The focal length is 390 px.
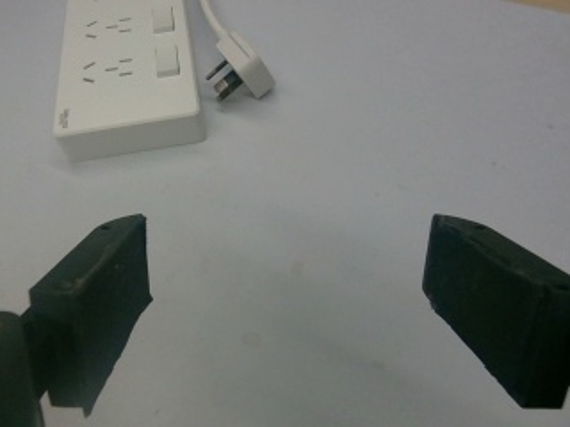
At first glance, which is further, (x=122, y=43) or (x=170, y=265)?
(x=122, y=43)

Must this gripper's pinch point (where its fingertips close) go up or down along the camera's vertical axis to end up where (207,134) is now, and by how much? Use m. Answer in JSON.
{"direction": "up", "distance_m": 0.057}

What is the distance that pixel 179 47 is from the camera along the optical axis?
24.8 cm

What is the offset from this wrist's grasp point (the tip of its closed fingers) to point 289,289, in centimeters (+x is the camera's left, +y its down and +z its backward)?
(-0.3, 3.1, -8.2)

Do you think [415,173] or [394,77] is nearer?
[415,173]

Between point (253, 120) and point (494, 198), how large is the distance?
0.486 feet

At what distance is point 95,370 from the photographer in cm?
6.8

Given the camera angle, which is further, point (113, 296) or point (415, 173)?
point (415, 173)

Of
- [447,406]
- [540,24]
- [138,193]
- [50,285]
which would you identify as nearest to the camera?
[50,285]

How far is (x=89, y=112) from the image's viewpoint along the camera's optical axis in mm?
217

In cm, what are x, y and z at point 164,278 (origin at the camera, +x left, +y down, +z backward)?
(6.2, 3.3, -19.4)

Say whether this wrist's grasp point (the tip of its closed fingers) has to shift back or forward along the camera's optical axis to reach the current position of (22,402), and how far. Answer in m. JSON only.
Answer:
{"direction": "back", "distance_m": 0.067}

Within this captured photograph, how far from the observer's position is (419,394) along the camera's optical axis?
0.174 metres

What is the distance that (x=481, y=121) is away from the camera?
255 mm

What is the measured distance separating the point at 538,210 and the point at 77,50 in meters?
0.297

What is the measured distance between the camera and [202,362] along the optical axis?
175 mm

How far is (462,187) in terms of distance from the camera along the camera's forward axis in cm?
22.9

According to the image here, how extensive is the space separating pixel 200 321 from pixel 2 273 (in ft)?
0.362

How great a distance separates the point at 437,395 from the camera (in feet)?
0.570

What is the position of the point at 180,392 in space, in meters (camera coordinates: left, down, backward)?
(0.046, 0.080, -0.168)

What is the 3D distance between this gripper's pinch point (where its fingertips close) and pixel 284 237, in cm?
9.6

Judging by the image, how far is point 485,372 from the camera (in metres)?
0.180

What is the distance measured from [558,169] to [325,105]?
0.463 feet

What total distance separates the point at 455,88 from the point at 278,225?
15.9 centimetres

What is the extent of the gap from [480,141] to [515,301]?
19.9 cm

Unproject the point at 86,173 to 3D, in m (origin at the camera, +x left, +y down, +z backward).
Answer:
(0.121, -0.024, -0.225)

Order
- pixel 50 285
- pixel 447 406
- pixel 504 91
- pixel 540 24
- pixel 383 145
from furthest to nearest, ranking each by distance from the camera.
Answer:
1. pixel 540 24
2. pixel 504 91
3. pixel 383 145
4. pixel 447 406
5. pixel 50 285
